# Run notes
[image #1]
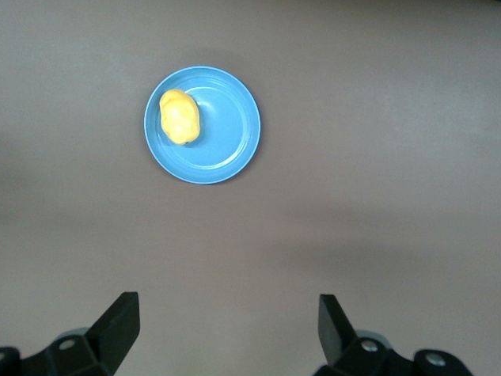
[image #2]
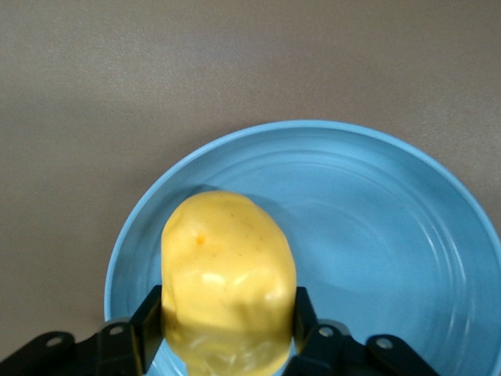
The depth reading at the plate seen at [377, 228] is 16.1 cm.
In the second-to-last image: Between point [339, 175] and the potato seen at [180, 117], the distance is 30.6 cm.
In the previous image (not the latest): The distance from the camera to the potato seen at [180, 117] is 49.7 cm.
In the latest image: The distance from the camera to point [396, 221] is 15.9 cm.
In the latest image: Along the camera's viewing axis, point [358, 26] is 14.9 cm out.
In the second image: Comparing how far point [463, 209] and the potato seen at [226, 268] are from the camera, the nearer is the potato seen at [226, 268].
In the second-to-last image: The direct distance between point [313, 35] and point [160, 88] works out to 27.9 cm.
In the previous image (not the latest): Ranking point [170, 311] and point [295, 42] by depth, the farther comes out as point [170, 311].
